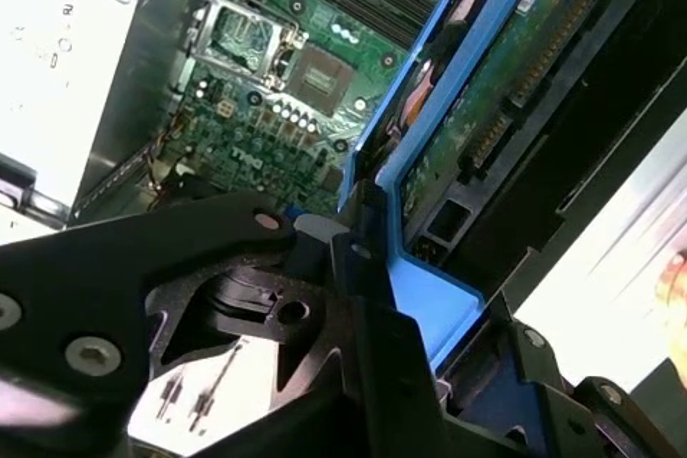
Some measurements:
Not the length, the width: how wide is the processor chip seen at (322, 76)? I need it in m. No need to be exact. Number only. 0.04
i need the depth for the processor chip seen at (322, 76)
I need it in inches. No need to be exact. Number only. 17
